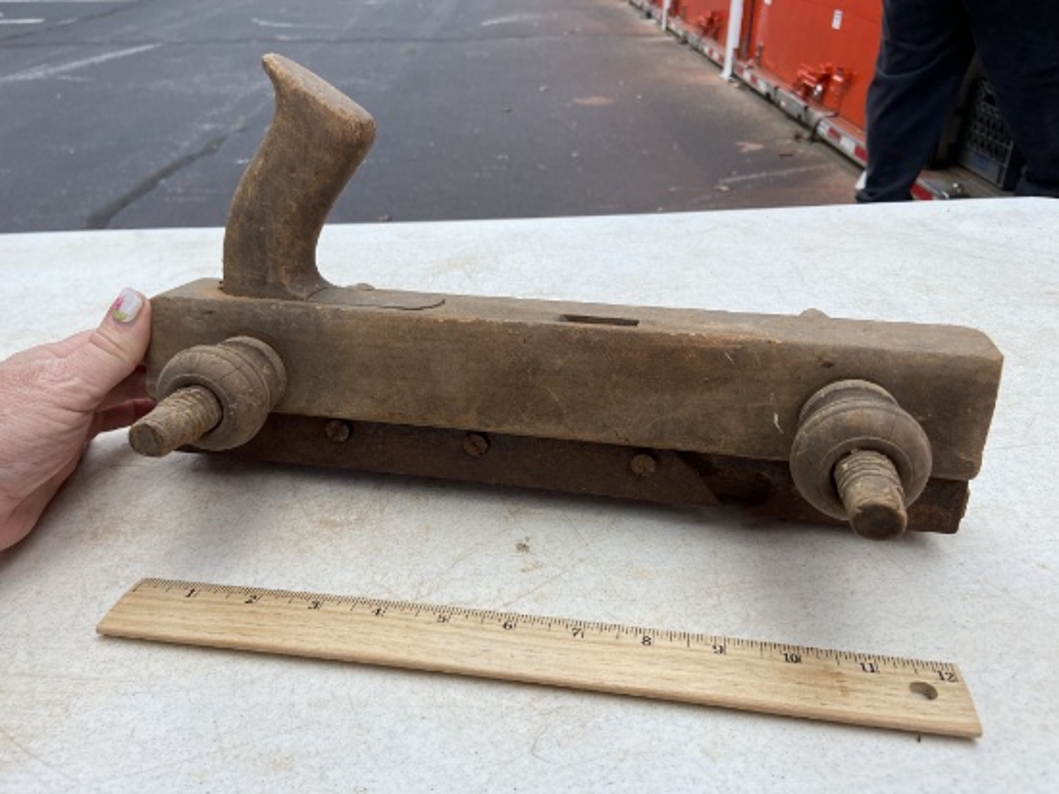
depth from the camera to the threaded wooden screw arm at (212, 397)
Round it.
50 centimeters

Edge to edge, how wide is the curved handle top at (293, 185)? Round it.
4 centimeters

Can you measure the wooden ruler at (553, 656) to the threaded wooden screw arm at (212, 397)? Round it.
16 centimeters

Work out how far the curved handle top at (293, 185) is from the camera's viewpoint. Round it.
53 centimeters

